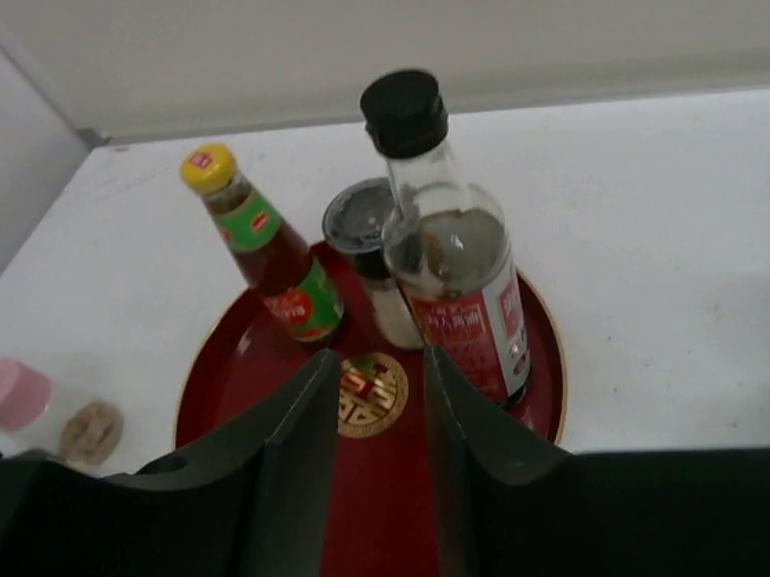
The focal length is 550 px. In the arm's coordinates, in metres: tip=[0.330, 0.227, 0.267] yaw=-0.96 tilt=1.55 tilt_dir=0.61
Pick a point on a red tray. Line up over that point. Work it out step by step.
Red tray: pixel (378, 554)
Where the gripper would land: (503, 556)
Error right in the image ~ -0.079 m
Error up in the image ~ 0.007 m
Image right, in the arm's axes = (cos(yaw), sin(yaw)) = (cos(-0.96), sin(-0.96)) = (0.574, -0.819)
Image up, in the arm's axes = (-sin(yaw), cos(yaw)) = (0.819, 0.574)
Move = error right * image right + error up * image up = -0.079 * (0.574, -0.819) + 0.007 * (0.819, 0.574) = (-0.040, 0.069) m
Goal = tip + move = (0.330, 0.227) + (-0.040, 0.069) = (0.290, 0.296) m
Distance to move = sqrt((-0.040)**2 + 0.069**2) = 0.080 m
Lined up before the move (within 0.02 m)? 0.080 >= 0.02, so no
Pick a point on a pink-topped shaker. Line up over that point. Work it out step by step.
Pink-topped shaker: pixel (14, 398)
Where the gripper would land: (503, 556)
Error right in the image ~ -0.322 m
Error up in the image ~ 0.105 m
Image right, in the arm's axes = (cos(yaw), sin(yaw)) = (cos(-0.96), sin(-0.96)) = (0.574, -0.819)
Image up, in the arm's axes = (-sin(yaw), cos(yaw)) = (0.819, 0.574)
Move = error right * image right + error up * image up = -0.322 * (0.574, -0.819) + 0.105 * (0.819, 0.574) = (-0.099, 0.324) m
Goal = tip + move = (0.330, 0.227) + (-0.099, 0.324) = (0.231, 0.551) m
Distance to move = sqrt((-0.099)**2 + 0.324**2) = 0.339 m
Lined up before the move (within 0.02 m)? 0.339 >= 0.02, so no
